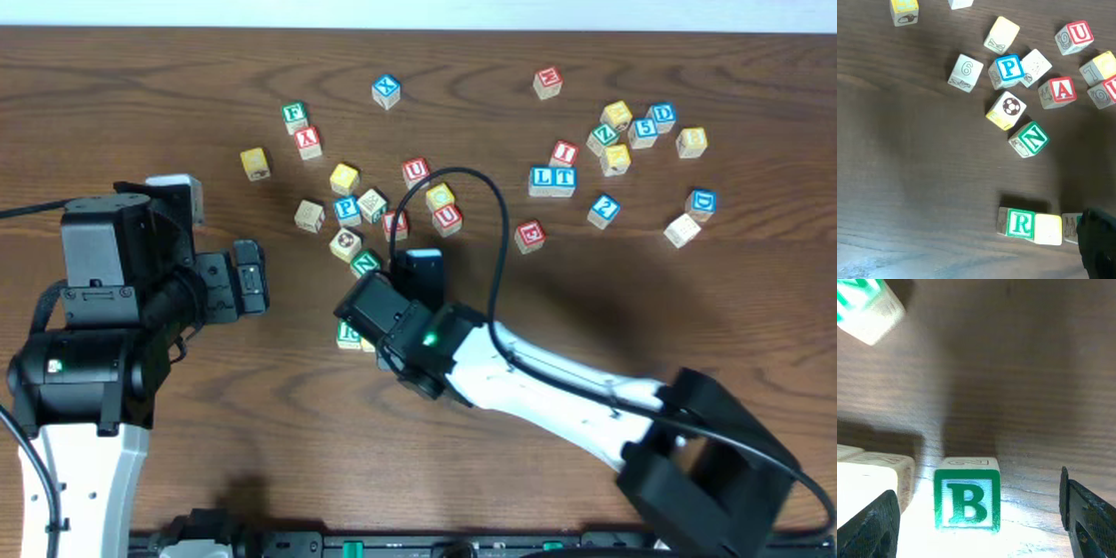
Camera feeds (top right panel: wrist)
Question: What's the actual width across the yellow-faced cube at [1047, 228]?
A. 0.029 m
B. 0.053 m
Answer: A

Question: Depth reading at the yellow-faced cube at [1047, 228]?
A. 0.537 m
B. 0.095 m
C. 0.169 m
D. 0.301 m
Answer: D

